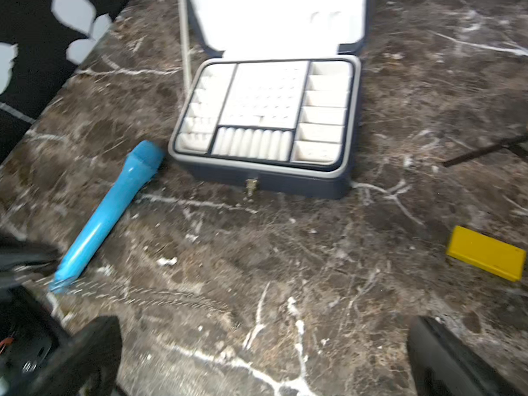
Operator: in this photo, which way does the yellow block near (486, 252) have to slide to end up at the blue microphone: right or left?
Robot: left
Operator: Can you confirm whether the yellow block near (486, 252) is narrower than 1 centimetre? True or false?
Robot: false
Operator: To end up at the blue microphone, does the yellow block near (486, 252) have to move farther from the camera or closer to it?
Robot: farther
